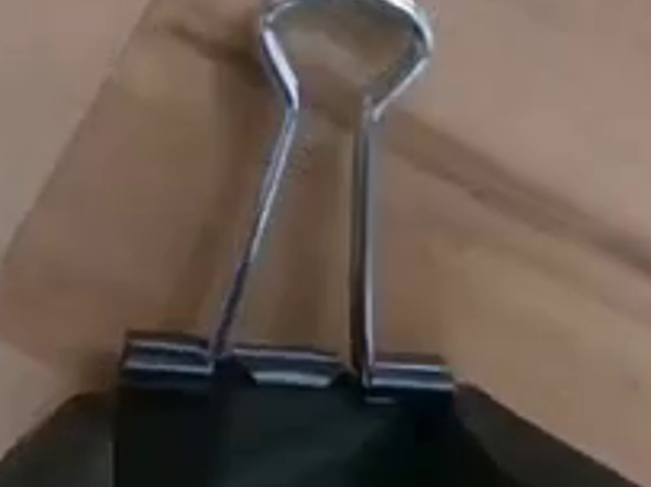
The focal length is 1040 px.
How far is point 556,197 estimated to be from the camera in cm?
10.8

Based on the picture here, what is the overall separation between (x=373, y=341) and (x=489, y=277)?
0.014m

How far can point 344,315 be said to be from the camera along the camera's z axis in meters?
0.108

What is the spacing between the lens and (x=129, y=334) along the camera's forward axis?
0.103 m

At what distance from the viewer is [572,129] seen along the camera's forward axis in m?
0.106

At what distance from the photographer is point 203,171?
10.0 cm

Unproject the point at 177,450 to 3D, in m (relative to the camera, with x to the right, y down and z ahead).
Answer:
(-0.015, 0.020, 0.100)

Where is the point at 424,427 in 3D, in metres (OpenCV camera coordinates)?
(0.009, 0.018, 0.103)

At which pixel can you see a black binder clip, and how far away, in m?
[325, 155], 0.101 m

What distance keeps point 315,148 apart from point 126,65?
2.0 cm

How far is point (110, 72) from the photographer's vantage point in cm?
9.4

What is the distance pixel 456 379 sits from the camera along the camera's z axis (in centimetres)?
11.4

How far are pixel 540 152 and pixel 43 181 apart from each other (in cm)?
4.8

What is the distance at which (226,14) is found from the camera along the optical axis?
95 millimetres

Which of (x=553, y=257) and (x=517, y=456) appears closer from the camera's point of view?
(x=517, y=456)

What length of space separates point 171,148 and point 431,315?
0.107ft
